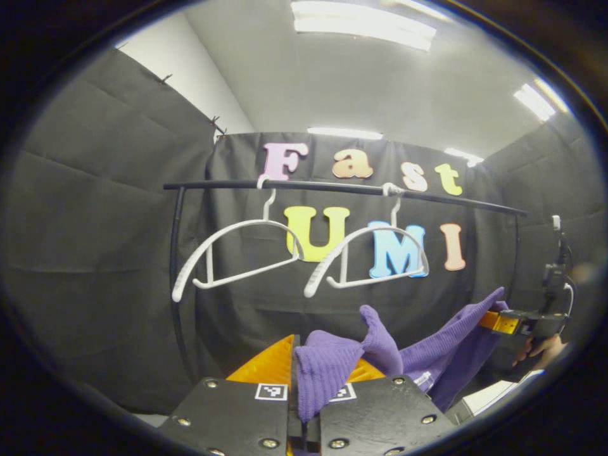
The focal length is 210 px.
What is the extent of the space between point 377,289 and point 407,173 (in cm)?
79.9

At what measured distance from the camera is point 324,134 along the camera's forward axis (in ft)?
4.079

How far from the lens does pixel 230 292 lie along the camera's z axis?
0.929 meters

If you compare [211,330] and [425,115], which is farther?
[425,115]

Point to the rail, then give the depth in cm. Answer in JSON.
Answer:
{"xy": [338, 187], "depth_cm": 39.4}

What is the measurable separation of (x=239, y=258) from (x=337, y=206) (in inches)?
23.28

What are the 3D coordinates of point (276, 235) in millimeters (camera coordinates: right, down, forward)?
(-139, 45, 1012)

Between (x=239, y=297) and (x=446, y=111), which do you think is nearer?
(x=239, y=297)

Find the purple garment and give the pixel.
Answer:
[451,348]

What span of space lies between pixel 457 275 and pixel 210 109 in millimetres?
2376

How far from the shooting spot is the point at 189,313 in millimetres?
895

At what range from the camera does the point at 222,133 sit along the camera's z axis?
1320mm

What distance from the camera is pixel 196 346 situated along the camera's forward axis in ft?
2.800

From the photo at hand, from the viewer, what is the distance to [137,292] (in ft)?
2.122

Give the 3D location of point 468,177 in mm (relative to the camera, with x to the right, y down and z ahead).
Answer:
(1177, -409, 1049)

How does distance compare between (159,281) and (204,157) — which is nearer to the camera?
(159,281)

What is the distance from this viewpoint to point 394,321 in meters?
0.767

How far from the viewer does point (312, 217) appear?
102.1 centimetres

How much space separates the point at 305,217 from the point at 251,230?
0.294m
